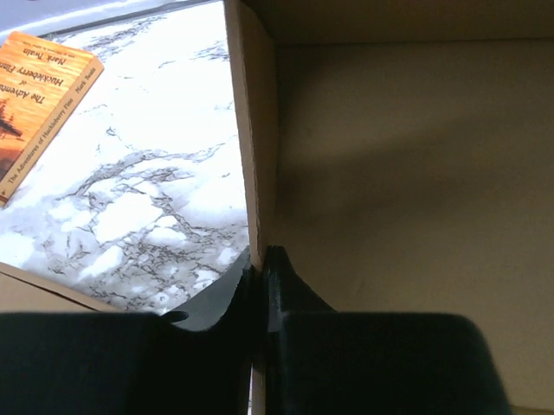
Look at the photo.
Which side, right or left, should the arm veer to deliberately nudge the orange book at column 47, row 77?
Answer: left
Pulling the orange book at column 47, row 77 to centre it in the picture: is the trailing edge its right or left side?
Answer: left
